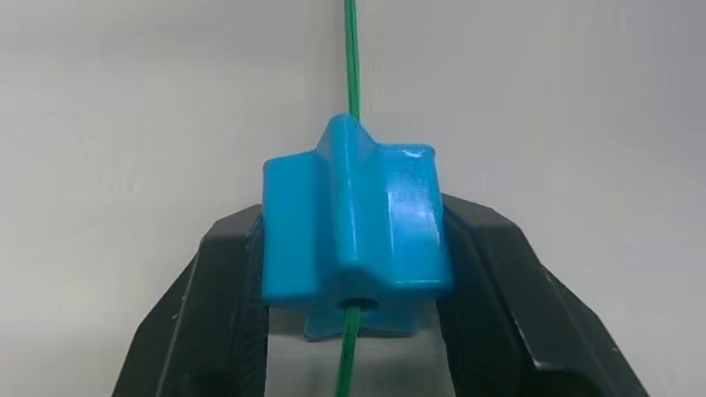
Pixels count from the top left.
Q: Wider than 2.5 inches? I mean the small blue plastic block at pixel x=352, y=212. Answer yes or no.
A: No.
